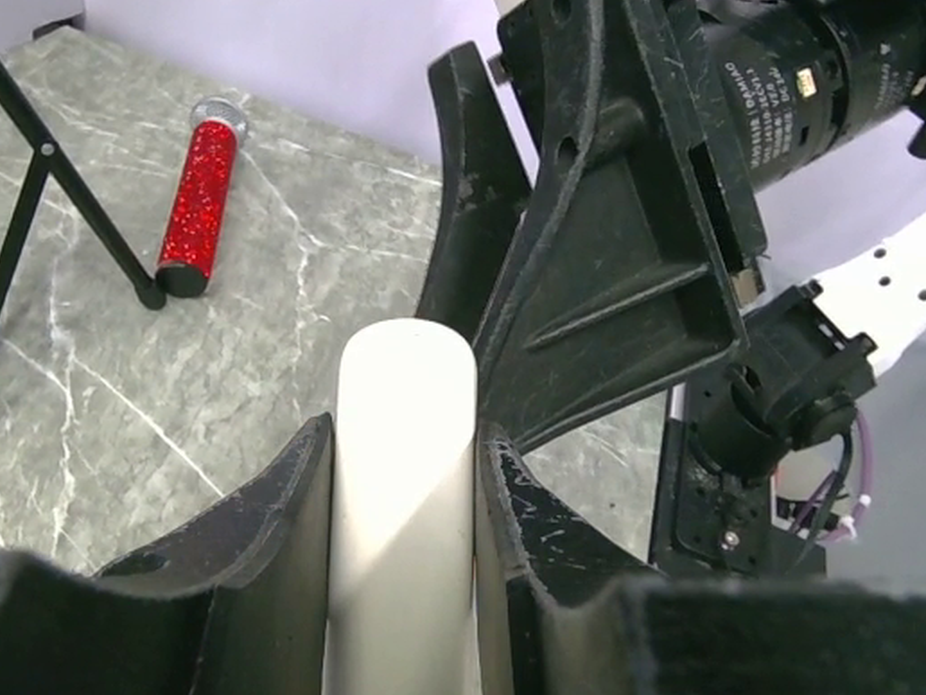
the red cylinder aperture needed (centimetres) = 3.8
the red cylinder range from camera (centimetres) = 50.7
